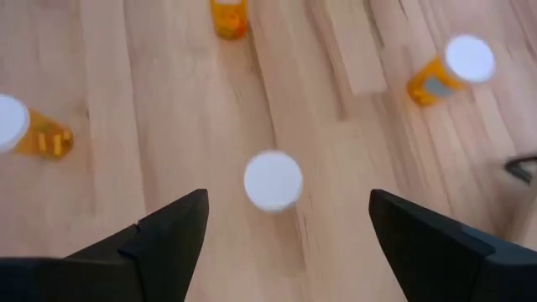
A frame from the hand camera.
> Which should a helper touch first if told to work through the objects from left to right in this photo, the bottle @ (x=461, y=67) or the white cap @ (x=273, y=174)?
The white cap.
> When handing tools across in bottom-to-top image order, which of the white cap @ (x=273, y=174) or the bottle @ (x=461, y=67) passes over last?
The bottle.
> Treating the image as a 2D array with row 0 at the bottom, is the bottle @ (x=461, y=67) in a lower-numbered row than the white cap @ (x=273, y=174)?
No.
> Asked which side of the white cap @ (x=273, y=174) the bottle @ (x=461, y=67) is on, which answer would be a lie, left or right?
Left.
